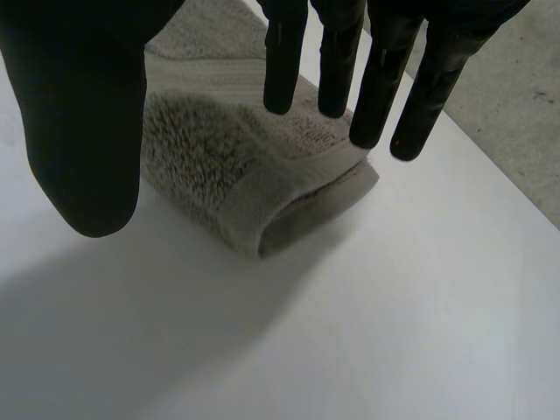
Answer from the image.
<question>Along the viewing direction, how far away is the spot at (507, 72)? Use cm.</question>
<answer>approximately 50.9 centimeters</answer>
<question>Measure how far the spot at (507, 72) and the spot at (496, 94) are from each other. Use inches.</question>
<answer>approximately 1.3 inches</answer>
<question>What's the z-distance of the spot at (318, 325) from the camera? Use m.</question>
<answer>approximately 0.209 meters</answer>
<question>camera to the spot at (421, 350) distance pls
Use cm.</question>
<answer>approximately 26.2 centimeters</answer>
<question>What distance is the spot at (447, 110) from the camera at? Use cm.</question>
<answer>approximately 56.3 centimeters</answer>
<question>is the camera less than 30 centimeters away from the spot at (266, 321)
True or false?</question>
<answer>true</answer>
